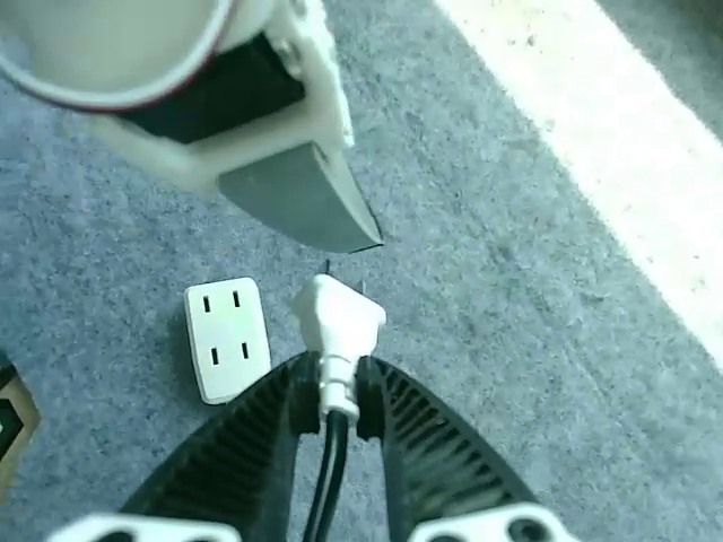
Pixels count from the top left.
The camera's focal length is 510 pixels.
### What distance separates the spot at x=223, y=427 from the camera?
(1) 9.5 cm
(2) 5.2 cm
1

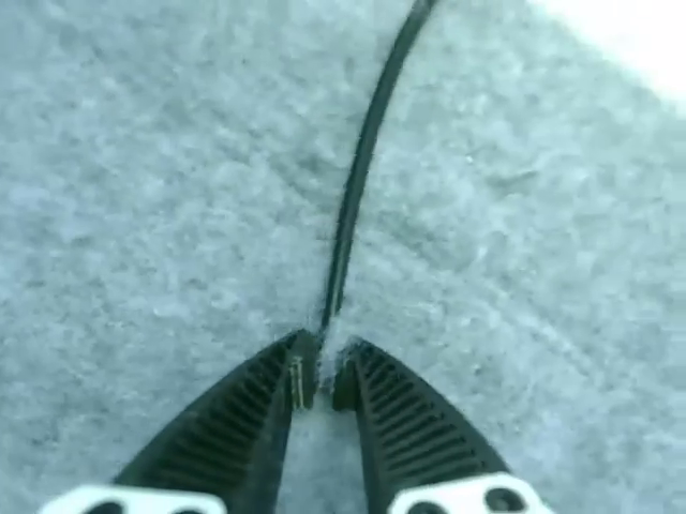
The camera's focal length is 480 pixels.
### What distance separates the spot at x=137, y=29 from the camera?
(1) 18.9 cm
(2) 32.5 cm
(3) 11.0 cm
3

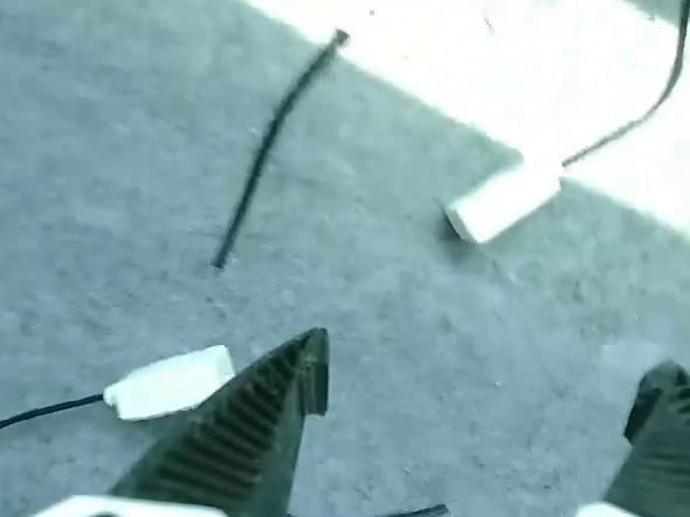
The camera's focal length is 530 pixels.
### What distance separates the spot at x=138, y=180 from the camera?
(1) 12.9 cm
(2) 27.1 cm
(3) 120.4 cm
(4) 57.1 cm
2

